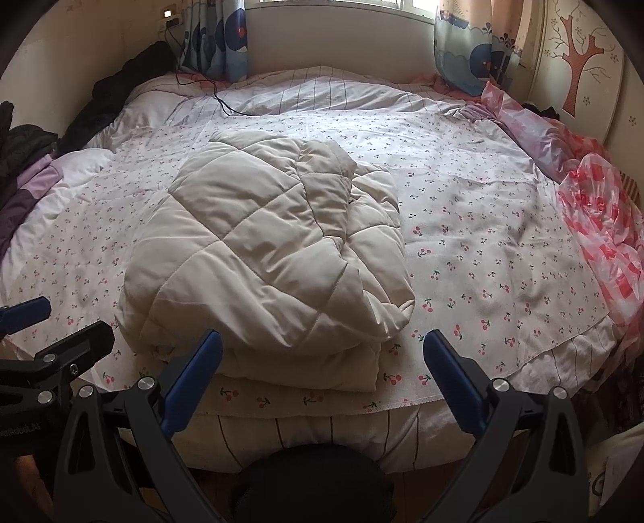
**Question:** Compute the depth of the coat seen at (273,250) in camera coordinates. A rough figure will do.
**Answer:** ~0.19 m

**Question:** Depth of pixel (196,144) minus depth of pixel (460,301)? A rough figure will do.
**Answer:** ~0.31 m

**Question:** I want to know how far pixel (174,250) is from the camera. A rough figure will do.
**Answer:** ~0.17 m

